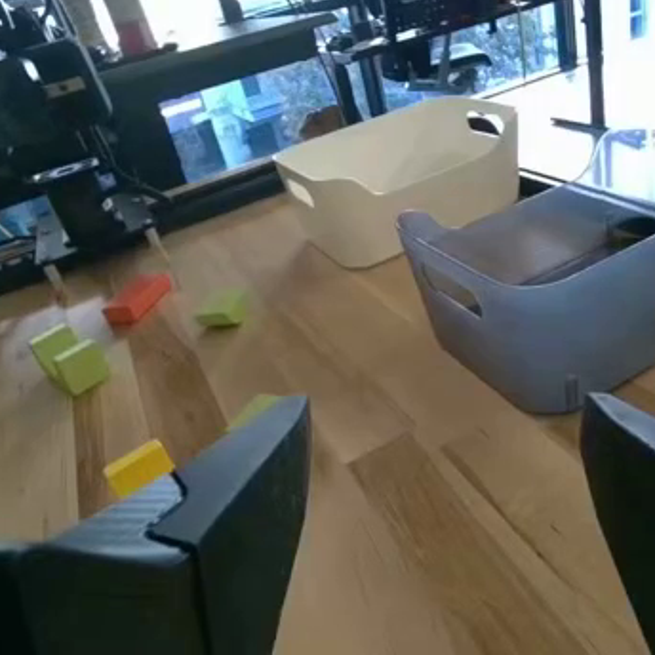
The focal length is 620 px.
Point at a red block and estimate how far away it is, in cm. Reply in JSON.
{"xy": [147, 290], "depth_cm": 53.8}
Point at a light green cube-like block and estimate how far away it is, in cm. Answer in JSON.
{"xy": [223, 311], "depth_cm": 46.4}
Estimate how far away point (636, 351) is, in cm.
31.9
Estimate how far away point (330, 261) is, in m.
0.539
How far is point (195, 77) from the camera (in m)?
1.054
